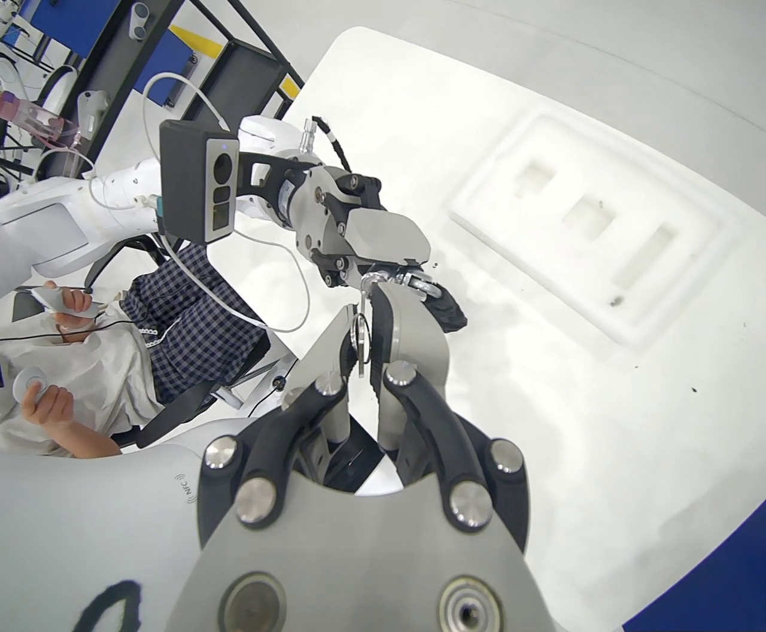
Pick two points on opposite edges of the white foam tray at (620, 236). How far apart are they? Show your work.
True span ≈ 22.5 cm
Opposite edges: (545, 286), (646, 150)
Span in pixels = √((646 - 545)² + (286 - 150)²) = 169 px
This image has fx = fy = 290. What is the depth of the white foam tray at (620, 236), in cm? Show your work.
Distance = focal length · true span / span in pixels = 290 · 22.5 / 169 = 38.6 cm
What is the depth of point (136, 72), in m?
0.637
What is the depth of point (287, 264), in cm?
57.4
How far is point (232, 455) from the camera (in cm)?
7.0
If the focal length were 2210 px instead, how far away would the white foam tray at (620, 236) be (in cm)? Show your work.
Distance = focal length · true span / span in pixels = 2210 · 22.5 / 169 = 294.2 cm
